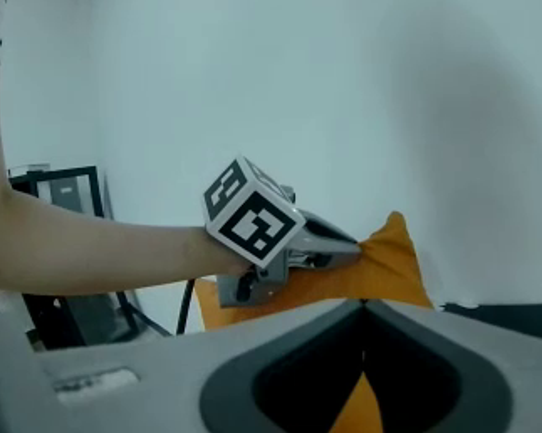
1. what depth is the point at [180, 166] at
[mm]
889 mm.
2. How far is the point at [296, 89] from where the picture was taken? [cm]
53.0 cm.
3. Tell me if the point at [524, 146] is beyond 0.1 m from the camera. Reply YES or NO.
YES.
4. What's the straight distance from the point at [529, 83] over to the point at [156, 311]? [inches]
69.0 in.
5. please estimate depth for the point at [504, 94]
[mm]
265 mm.
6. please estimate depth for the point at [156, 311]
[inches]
56.5 in.
